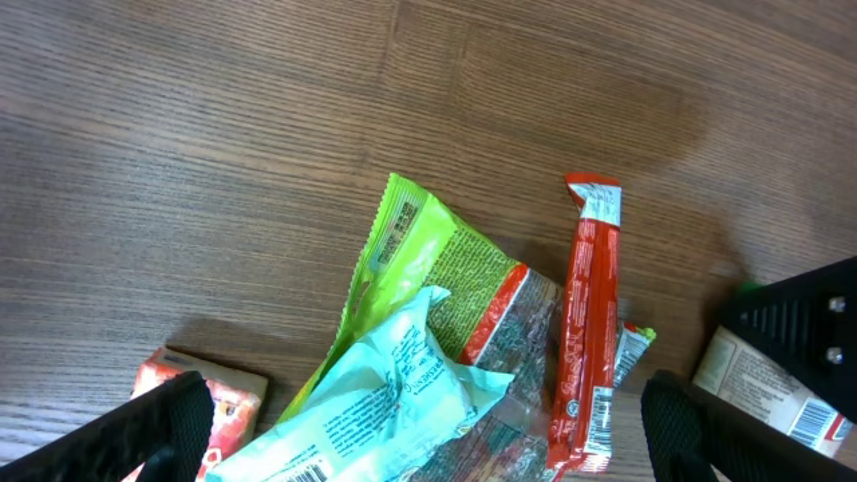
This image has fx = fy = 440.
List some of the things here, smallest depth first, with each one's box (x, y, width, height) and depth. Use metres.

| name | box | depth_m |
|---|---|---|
| light blue plastic packet | [206, 287, 307, 195] | 0.179 |
| red snack stick wrapper | [548, 173, 73, 305] | 0.206 |
| green plastic food bag | [281, 174, 280, 308] | 0.220 |

